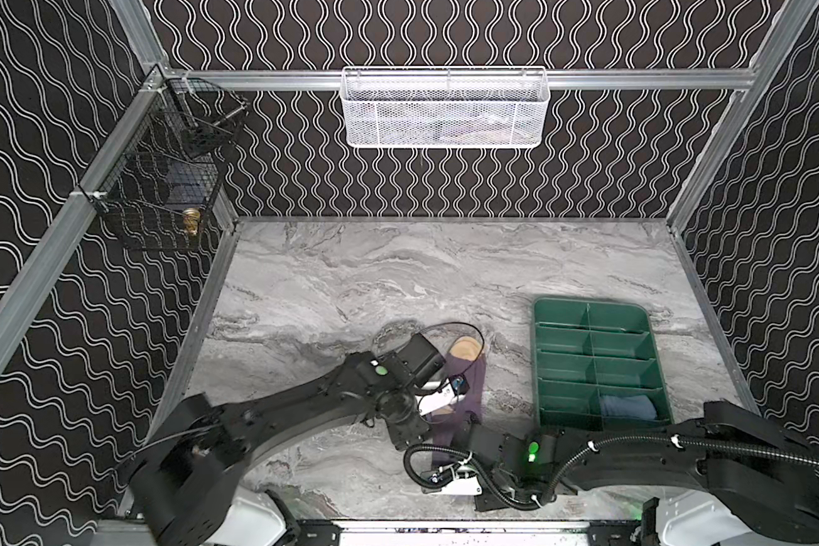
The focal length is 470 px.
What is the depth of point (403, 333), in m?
1.019
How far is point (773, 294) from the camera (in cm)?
90.9
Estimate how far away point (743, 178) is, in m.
1.007
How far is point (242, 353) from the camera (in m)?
0.994
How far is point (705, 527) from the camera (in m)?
0.549
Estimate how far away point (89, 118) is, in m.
0.769
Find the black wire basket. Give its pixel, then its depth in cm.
(160, 190), 94.8 cm
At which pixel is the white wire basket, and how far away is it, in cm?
(376, 107), 87.1 cm
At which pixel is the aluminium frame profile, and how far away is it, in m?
(149, 43), 0.877 m
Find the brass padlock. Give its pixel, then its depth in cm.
(191, 214), 83.7 cm
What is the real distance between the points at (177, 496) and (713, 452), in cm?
52.1
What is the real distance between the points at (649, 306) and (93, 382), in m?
1.092
